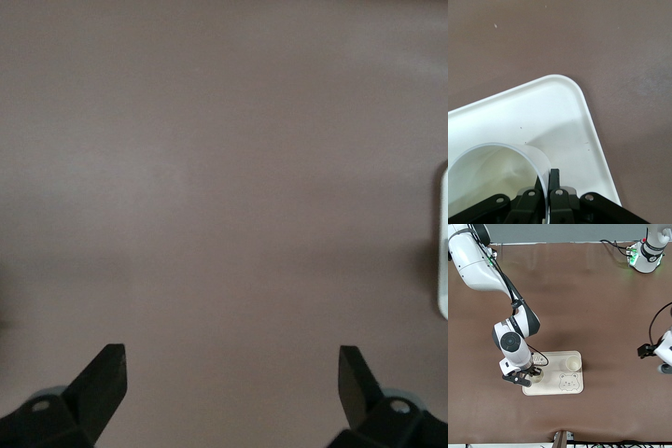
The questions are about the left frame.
Does the tray at (447, 281) appear on the left or right relative to the tool tip?
Right
How far forward of the tool tip is the tray at (447, 281), along the tool axis?
12.2 inches
